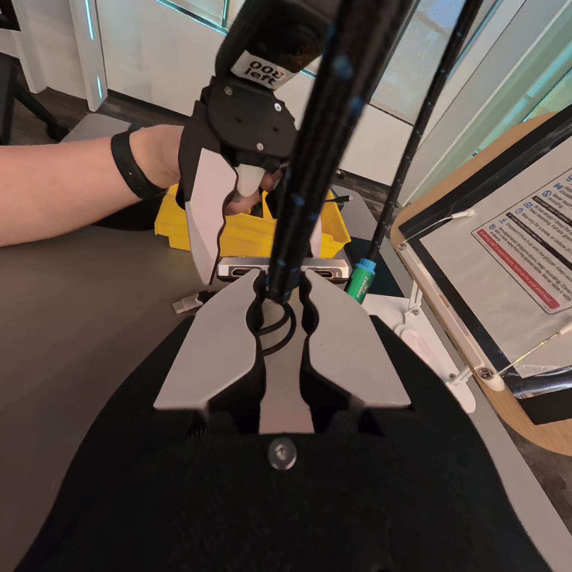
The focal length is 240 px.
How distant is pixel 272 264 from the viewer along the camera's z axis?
0.331ft

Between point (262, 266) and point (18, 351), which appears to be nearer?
point (262, 266)

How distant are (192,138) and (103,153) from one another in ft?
0.474

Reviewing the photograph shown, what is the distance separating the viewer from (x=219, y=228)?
0.538ft

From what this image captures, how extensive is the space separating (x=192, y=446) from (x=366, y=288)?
125mm

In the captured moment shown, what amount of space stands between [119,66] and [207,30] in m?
0.809

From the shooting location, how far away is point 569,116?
27.3cm

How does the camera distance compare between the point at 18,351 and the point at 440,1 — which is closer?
the point at 18,351

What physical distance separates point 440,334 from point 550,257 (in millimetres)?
277

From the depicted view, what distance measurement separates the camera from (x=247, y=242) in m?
0.382

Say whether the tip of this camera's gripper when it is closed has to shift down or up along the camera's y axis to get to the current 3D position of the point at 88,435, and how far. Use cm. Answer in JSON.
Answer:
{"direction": "down", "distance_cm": 4.2}

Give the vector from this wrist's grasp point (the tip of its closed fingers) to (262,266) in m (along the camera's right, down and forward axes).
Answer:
(-0.014, -0.006, 0.014)

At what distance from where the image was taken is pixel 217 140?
0.170 meters

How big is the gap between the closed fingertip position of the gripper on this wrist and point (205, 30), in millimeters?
2851

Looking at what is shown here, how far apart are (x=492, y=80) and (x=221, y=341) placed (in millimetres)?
3664

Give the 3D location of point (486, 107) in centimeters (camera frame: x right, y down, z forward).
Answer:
(217.0, -192.8, 260.0)

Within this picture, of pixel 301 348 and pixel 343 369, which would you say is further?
pixel 301 348

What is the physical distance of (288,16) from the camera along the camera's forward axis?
0.118m

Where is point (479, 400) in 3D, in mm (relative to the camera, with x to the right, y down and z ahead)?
(336, 198, 416)

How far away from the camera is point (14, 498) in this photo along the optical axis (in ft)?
0.588

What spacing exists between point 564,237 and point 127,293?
0.499 meters

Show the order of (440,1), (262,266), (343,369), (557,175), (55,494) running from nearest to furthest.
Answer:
1. (343,369)
2. (262,266)
3. (55,494)
4. (557,175)
5. (440,1)

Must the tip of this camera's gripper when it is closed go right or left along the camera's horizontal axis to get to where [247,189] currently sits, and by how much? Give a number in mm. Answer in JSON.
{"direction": "left", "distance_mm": 32}

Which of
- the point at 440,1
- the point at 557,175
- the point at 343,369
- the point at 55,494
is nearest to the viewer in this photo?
the point at 343,369

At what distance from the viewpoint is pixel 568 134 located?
268mm

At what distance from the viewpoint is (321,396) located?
7.0 cm

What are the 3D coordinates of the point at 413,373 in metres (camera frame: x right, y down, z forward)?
(0.038, 0.026, 0.072)
